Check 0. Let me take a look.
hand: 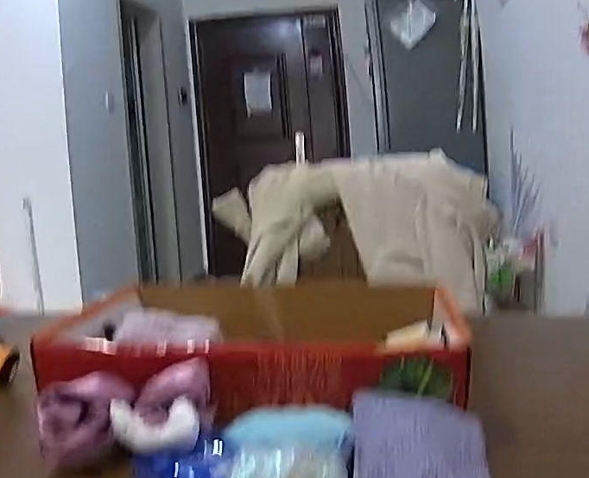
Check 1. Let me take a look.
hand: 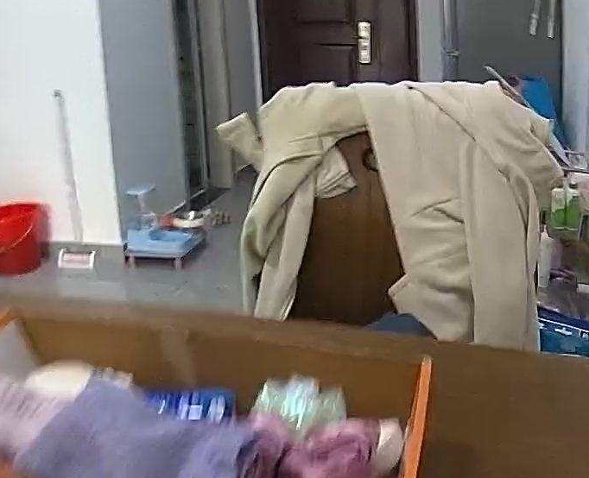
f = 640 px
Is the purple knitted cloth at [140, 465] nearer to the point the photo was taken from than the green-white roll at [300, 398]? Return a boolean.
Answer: True
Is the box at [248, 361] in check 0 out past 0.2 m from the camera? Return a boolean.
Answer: True
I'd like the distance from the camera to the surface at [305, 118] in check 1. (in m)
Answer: Approx. 1.11 m
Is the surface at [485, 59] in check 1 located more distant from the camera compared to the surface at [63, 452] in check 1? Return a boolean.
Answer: True
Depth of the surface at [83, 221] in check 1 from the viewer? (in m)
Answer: Approx. 2.97 m
